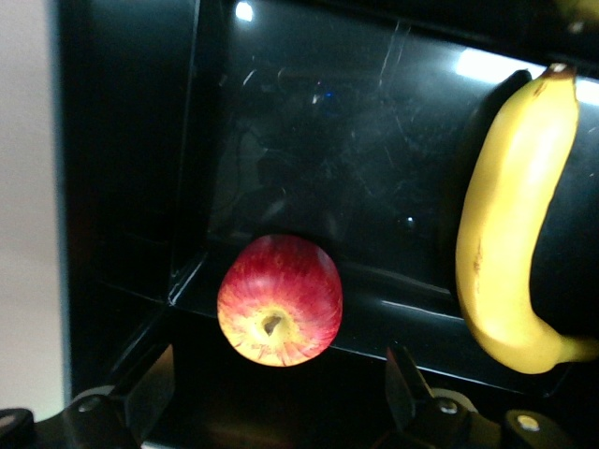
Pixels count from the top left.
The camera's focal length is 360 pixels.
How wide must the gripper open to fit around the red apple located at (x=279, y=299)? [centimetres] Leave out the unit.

6.8

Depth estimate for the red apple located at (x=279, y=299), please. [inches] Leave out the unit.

7.4

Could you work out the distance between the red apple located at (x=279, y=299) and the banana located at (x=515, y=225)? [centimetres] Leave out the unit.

12.7

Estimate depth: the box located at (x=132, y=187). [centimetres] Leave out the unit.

18.2

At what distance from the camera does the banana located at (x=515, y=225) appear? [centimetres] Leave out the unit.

18.5

